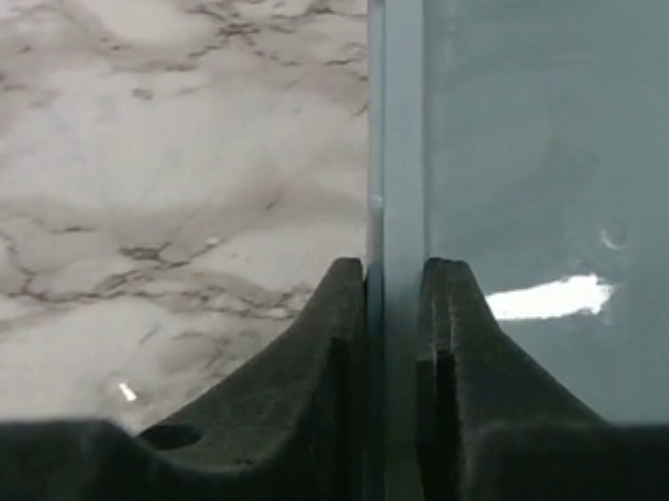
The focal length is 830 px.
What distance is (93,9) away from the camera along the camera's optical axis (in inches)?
12.79

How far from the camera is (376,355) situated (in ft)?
0.411

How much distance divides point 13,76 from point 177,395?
5.30 inches

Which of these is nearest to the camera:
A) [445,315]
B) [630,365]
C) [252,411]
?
[252,411]

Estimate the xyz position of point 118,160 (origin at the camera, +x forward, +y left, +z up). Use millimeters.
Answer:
(317, 80, 34)

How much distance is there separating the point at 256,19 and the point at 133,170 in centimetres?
7.5

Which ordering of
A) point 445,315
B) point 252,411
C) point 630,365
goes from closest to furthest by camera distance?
point 252,411
point 445,315
point 630,365

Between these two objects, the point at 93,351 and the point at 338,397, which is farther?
the point at 93,351

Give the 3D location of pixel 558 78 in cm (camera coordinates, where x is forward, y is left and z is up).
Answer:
(31.2, -8.8, 6.7)

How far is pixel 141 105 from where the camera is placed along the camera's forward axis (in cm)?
32.0

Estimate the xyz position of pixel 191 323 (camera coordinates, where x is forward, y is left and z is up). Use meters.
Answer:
(0.310, 0.050, -0.026)

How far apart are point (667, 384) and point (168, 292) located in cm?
18.5

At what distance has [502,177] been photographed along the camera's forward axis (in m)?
0.308

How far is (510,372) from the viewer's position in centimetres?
9.1

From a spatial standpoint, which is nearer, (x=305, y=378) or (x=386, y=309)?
(x=305, y=378)

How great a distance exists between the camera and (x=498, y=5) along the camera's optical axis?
0.316m

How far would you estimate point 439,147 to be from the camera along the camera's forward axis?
0.309 meters

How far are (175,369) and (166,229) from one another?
51 millimetres

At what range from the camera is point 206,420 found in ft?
0.268

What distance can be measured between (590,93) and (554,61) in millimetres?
19

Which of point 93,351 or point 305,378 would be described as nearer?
point 305,378

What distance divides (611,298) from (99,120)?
0.203m

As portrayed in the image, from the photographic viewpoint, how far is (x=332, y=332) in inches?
4.21
